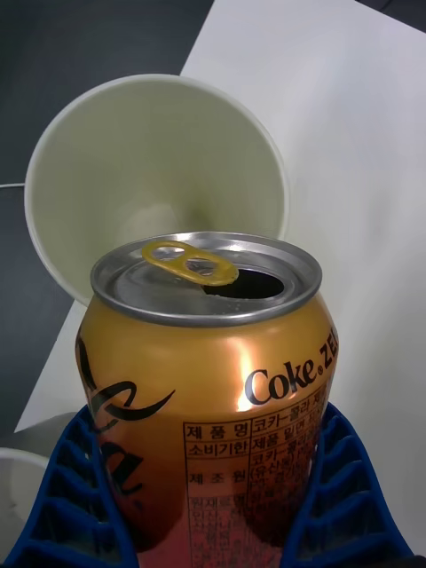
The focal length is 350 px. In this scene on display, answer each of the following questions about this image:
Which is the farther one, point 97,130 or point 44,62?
point 44,62

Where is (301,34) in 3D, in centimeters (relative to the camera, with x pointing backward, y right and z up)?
(-60.4, 15.7, 44.1)

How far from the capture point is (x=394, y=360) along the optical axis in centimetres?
53.1

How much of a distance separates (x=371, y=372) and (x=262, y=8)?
0.639 m

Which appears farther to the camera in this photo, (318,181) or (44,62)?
(44,62)

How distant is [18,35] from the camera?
4.280 feet

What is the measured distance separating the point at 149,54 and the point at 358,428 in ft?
4.810

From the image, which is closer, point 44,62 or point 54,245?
point 54,245

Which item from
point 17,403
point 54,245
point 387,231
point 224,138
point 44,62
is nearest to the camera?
point 54,245

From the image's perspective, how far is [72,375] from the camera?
46.3 centimetres

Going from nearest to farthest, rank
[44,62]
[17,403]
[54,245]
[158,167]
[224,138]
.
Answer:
[54,245]
[224,138]
[158,167]
[17,403]
[44,62]

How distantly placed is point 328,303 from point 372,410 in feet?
0.560

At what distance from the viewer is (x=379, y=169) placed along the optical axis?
0.579 meters

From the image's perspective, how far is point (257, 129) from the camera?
0.953ft

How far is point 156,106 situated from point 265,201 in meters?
0.130

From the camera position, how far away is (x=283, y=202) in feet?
0.936

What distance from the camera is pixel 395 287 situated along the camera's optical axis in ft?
1.803

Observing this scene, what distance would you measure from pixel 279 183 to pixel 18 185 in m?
1.244

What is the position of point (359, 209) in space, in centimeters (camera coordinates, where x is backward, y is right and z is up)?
(-56.4, 24.1, 12.4)

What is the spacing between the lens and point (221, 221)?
17.19 inches

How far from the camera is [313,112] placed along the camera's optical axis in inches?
22.93

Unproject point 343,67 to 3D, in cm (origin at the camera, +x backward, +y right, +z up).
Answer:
(-60.3, 23.1, 38.3)

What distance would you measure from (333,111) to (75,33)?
1.239 metres
